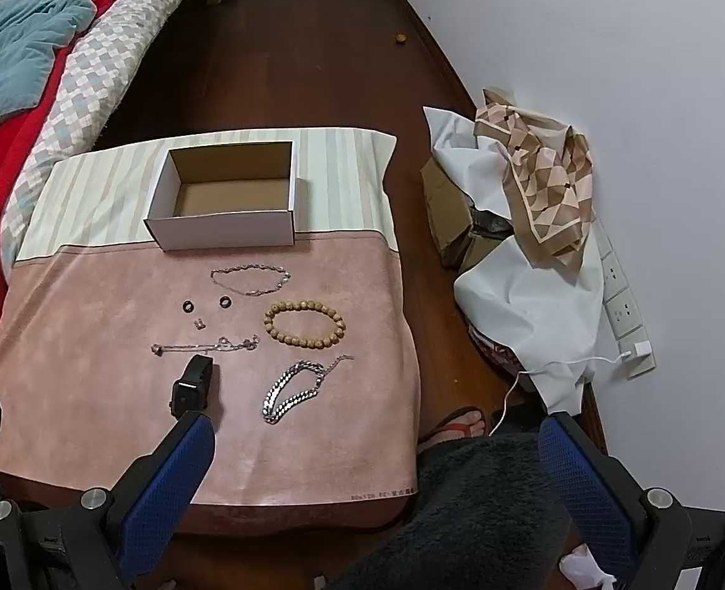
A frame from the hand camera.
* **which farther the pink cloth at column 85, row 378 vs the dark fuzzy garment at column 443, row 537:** the pink cloth
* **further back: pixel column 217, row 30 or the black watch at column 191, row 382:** pixel column 217, row 30
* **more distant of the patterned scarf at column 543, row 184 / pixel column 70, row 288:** the patterned scarf at column 543, row 184
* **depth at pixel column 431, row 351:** 912 millimeters
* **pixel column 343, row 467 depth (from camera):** 372 millimeters
